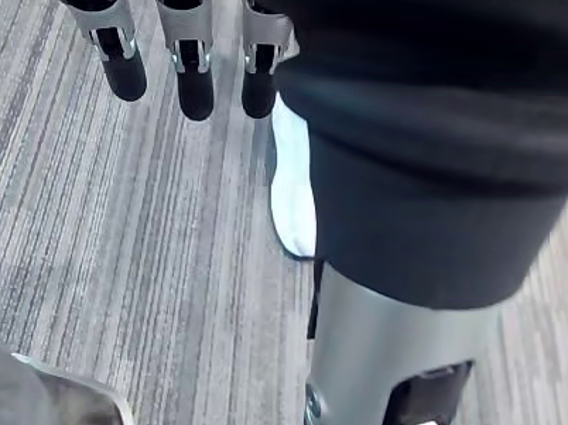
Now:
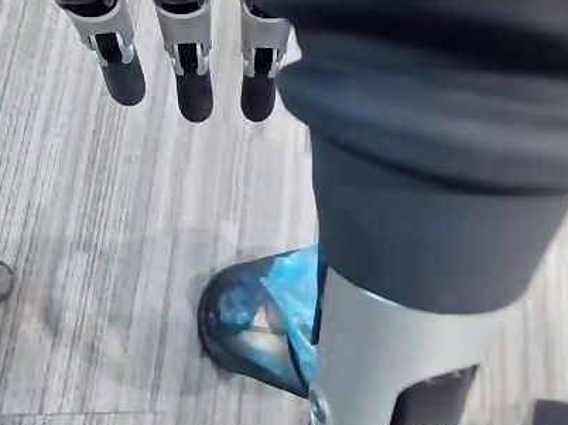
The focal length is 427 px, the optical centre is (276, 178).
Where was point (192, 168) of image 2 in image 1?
[254, 244]
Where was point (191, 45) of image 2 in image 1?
on the gripper
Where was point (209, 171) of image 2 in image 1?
[272, 247]
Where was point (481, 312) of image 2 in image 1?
on the gripper
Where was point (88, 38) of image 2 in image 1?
on the gripper
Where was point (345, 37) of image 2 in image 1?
on the gripper
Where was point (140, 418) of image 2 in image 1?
out of view
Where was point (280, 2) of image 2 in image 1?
on the gripper
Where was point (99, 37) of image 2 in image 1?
on the gripper
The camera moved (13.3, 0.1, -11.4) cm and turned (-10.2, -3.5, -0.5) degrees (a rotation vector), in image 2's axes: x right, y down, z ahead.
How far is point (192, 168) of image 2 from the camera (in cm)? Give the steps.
Match in image 1: (254, 244)
Lens distortion: small
With the camera's turn undone = (254, 244) rotated by (10.2, 3.5, 0.5) degrees = (280, 167)
Shift in x = 280 - 192 = 88 px
Pixels from centre = 280 - 276 = 4 px
Depth = (focal length * move right - pixels from centre * move ahead) / shift = (427 * 13.3 - 4 * (-11.4)) / 88 = (5679.1 - (-45.6)) / 88 = 5724.7 / 88 = 65.1 cm
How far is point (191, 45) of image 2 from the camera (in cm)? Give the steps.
Match in image 1: it moves with the camera, so can't triangulate
Depth: about 15.4 cm
